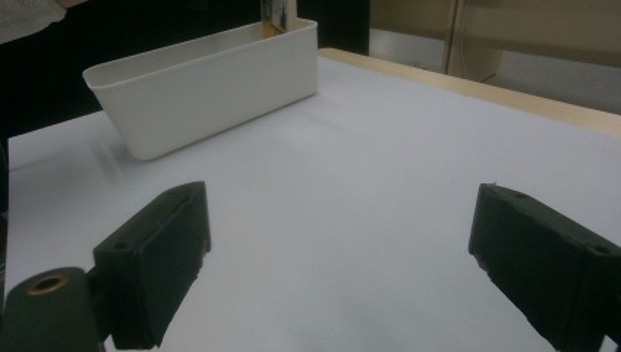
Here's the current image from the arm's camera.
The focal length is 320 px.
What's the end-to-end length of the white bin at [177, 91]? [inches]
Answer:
10.1 inches.
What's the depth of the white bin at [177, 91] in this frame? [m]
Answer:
0.342 meters.
